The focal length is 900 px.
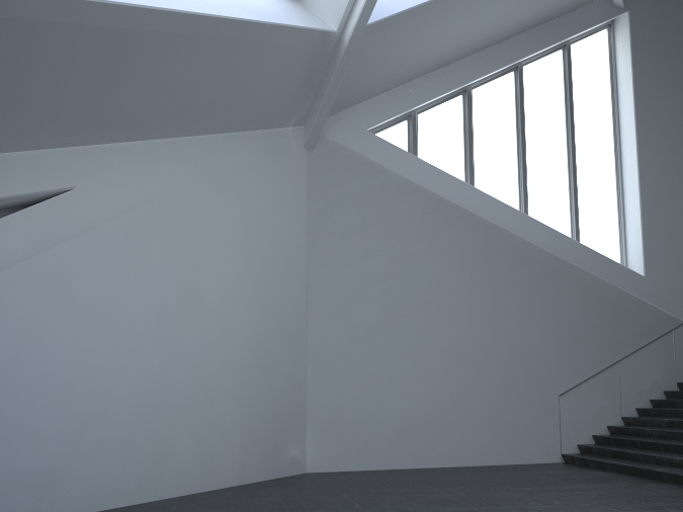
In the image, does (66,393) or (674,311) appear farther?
(674,311)

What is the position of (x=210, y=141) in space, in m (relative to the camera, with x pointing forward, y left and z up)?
(13.11, 1.91, 1.68)

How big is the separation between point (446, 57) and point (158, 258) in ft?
26.5

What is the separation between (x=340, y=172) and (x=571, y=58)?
6.64 meters

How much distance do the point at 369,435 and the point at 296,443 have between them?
1.47m

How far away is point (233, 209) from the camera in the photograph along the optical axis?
1339cm

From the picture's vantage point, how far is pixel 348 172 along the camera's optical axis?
16195mm

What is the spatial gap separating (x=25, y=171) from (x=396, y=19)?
7.54 meters

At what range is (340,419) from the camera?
15.5 metres

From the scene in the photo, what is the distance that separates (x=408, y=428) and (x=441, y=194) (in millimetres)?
4387

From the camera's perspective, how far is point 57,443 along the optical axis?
9630 mm

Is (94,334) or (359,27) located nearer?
(94,334)

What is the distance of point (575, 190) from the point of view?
62.1ft

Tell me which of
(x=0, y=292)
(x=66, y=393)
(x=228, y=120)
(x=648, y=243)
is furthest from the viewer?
(x=648, y=243)

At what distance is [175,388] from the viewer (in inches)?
462

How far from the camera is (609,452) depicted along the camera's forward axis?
16036mm

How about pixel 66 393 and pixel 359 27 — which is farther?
pixel 359 27

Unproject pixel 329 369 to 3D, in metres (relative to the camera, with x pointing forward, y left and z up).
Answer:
(15.51, 0.21, -1.96)

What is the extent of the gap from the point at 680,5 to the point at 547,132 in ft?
15.4

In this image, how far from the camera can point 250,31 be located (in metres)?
11.9

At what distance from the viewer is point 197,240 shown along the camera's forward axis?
1244cm

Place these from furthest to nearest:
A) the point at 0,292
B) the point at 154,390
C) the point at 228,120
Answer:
the point at 228,120
the point at 154,390
the point at 0,292

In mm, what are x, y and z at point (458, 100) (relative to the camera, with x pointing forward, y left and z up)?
(18154, -2379, 3150)
